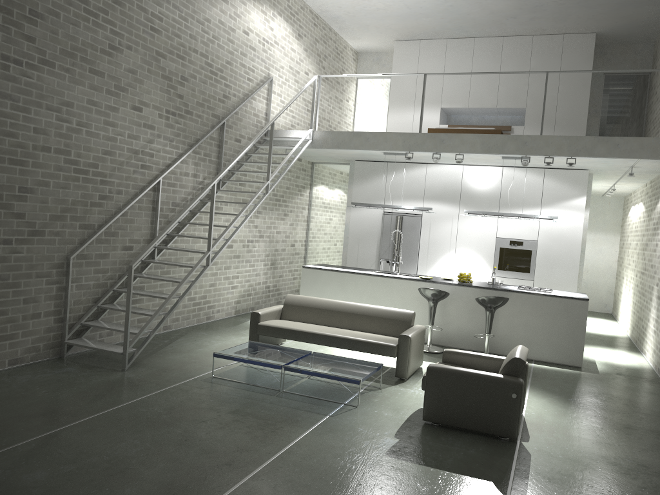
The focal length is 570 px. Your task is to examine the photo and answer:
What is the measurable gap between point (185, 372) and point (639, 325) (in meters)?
8.05

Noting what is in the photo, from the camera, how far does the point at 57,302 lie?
6.27 m

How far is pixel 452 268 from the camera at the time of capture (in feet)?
34.5

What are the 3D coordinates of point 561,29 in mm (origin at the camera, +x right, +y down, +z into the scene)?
(4669, -4396, 11550)

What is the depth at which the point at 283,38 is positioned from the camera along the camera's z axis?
1054 cm

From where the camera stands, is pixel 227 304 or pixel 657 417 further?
pixel 227 304

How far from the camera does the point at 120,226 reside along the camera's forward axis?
706 cm

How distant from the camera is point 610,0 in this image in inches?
393

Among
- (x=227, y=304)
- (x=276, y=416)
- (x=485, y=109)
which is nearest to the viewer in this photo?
(x=276, y=416)

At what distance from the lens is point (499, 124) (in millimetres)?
13009

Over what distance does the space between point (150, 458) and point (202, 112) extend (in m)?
5.64

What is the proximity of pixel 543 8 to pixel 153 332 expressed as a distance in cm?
900

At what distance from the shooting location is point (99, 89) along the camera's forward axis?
6539mm

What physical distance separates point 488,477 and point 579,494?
613 mm

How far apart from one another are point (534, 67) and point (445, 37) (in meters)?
2.04

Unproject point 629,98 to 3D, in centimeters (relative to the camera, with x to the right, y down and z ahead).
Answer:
(633, -316, 1209)

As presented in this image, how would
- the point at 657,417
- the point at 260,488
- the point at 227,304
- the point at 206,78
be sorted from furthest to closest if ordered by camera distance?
1. the point at 227,304
2. the point at 206,78
3. the point at 657,417
4. the point at 260,488

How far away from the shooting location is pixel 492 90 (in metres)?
12.3

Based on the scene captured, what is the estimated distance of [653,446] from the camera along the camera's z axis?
16.6 ft

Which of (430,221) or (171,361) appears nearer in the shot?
(171,361)

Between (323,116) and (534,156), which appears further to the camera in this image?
(323,116)

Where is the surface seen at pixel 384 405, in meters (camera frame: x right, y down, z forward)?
(0.54, 1.55, 5.62)

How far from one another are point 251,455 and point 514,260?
7.19 m
